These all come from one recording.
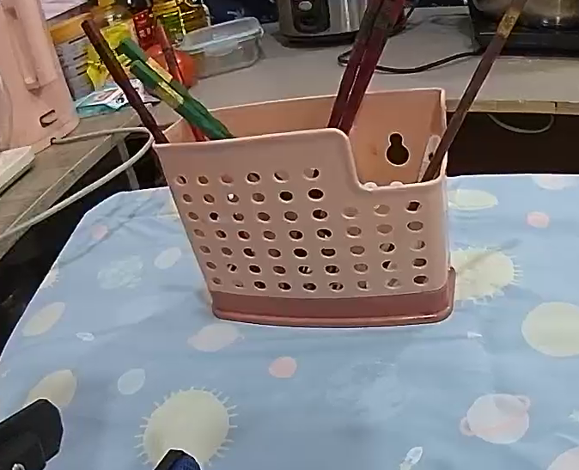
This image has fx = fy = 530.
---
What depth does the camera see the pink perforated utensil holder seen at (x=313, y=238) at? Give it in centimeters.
33.8 cm.

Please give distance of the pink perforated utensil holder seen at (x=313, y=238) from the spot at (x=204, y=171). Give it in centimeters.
8.2 cm.

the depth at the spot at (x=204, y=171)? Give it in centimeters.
33.8 cm.

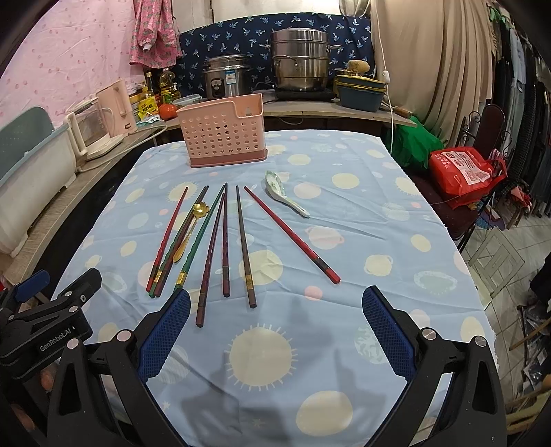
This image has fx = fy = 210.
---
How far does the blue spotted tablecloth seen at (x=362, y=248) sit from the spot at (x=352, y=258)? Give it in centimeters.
2.4 cm.

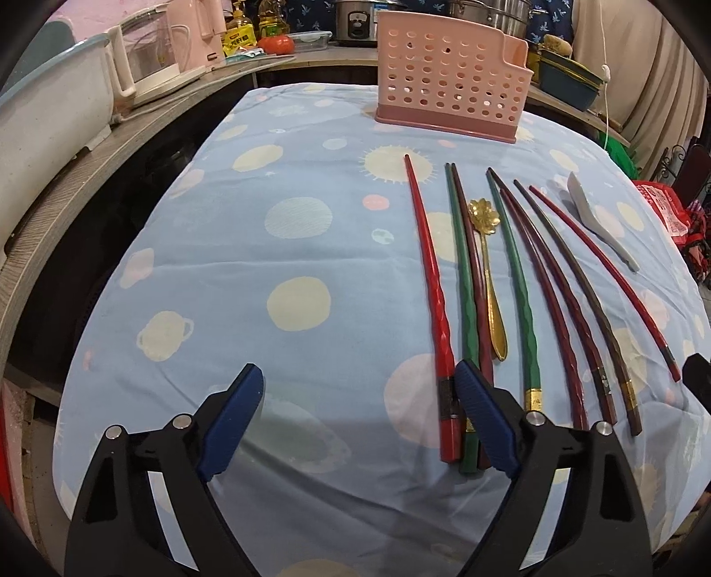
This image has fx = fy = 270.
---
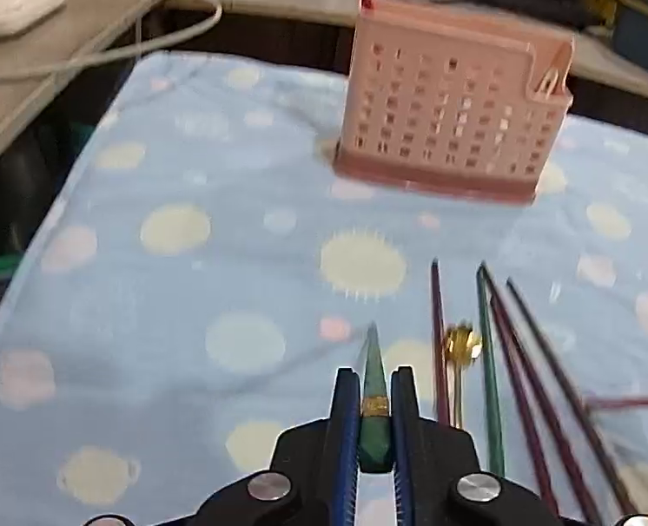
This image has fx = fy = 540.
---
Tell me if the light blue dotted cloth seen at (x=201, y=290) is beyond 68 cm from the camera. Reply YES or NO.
NO.

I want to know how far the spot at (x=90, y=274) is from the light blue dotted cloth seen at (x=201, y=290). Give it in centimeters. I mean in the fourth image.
7.9 cm.

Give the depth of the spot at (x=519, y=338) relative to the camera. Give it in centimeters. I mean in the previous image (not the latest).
13.0 cm.

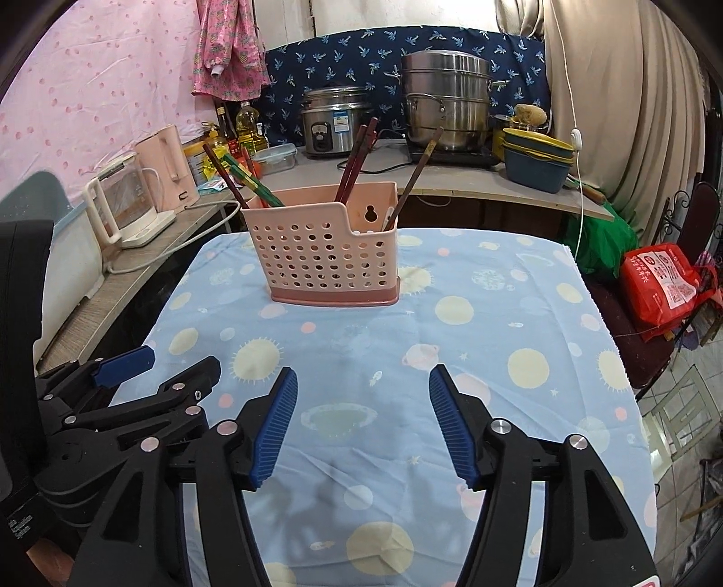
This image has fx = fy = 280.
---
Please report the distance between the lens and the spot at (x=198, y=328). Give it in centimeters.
36.6 cm.

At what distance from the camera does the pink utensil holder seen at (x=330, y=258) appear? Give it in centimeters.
32.9 cm.

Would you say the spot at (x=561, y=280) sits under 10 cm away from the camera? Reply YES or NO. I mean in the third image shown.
NO.

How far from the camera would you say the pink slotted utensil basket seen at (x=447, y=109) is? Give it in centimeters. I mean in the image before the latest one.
40.1 cm.

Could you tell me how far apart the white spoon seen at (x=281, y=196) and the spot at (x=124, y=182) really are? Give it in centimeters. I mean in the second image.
45.8 cm.

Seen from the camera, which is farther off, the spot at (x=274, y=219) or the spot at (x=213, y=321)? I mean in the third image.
The spot at (x=274, y=219).

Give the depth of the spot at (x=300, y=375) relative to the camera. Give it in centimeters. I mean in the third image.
12.2 cm.

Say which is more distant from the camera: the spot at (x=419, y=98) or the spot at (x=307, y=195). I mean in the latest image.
The spot at (x=419, y=98).

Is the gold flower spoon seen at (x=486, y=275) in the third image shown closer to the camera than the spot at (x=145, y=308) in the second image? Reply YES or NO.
YES.

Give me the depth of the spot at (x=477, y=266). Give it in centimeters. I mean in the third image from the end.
15.4 cm.

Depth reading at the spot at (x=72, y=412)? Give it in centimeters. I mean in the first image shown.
36.2 cm.

